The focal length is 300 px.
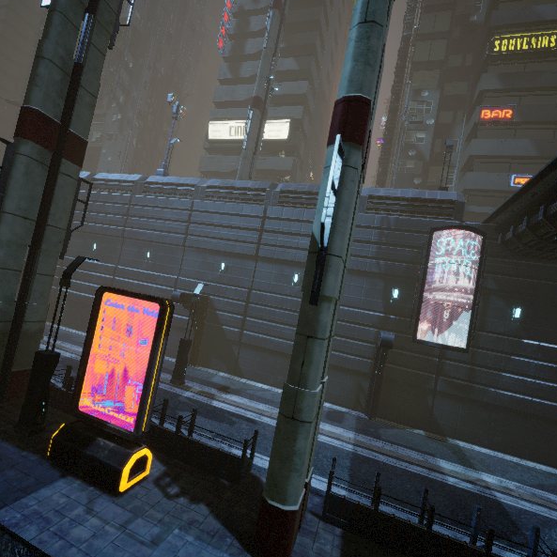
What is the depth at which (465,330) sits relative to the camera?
1673 centimetres

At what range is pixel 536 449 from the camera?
50.2ft

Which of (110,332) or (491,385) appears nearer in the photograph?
(491,385)

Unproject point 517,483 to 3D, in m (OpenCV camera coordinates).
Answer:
(9.73, 8.39, 12.40)

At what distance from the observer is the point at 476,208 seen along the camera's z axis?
1030 inches

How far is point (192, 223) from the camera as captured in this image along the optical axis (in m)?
22.7

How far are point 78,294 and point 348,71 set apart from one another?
86.7 feet

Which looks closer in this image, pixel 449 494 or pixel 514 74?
pixel 449 494

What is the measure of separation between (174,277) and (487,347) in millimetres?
20299

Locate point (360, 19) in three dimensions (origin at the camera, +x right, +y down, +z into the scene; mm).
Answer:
(1863, -5950, 7120)

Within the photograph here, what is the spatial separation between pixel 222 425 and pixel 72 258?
21.9m

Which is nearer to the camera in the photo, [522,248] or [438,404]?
[522,248]

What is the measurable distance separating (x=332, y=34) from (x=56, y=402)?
167 feet

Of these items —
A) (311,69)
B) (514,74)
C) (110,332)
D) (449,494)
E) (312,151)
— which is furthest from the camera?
(312,151)

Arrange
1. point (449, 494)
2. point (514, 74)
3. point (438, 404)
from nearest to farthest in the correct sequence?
1. point (449, 494)
2. point (438, 404)
3. point (514, 74)

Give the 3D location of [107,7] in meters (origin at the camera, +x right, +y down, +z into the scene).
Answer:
(-6.73, -10.64, 11.86)

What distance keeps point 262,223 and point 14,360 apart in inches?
596

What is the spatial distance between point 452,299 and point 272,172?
80.8 feet

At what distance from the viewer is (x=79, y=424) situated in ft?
27.2

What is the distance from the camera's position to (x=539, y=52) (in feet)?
86.5

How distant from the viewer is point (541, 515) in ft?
33.7

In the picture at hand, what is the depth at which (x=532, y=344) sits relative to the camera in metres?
15.8

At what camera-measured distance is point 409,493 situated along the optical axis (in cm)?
992
